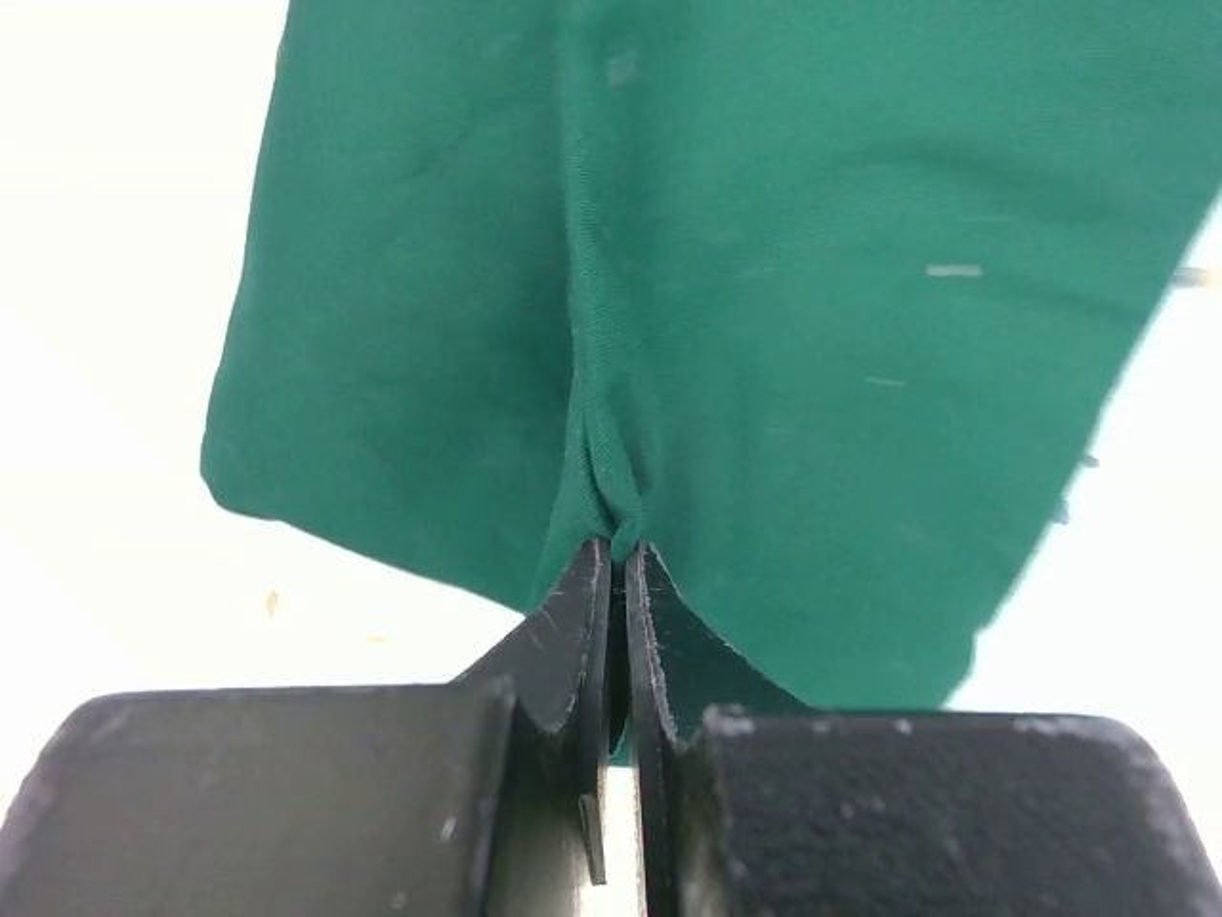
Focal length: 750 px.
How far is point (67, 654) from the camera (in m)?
0.256
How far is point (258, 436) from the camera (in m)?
0.216
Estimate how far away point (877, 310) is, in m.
0.208
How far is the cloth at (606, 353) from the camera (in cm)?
21.7
